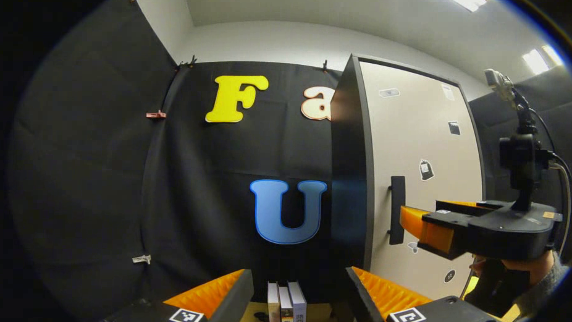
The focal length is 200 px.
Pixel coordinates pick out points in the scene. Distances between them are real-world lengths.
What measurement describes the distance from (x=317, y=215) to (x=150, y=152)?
83.4cm

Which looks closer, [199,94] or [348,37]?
[199,94]

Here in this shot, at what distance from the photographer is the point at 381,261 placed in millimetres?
332

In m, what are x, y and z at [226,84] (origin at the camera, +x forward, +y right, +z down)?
(0.958, -0.322, -0.471)

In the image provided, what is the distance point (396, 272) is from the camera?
32.6 cm

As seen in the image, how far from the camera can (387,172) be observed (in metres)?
0.378

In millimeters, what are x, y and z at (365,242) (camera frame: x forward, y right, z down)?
(341, 160, 184)

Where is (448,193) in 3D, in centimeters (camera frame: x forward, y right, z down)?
(36.2, 40.1, 8.2)

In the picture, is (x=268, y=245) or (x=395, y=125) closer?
(x=395, y=125)

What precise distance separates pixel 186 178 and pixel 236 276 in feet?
2.554

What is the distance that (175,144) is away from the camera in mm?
813

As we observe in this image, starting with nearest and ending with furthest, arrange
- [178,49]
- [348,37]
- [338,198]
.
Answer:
[338,198], [178,49], [348,37]

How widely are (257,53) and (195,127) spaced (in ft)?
2.271

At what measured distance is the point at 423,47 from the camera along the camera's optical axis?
1.354 meters

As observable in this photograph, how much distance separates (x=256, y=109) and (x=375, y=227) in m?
0.802

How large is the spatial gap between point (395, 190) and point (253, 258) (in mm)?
674

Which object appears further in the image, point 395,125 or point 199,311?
point 395,125

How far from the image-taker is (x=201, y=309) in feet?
0.233

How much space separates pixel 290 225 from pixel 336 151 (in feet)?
1.290

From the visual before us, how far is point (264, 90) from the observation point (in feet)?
3.201

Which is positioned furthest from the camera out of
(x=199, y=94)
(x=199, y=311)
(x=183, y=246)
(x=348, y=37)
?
(x=348, y=37)

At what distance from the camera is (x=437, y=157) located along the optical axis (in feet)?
1.260

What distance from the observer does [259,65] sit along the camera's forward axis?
1.041 m
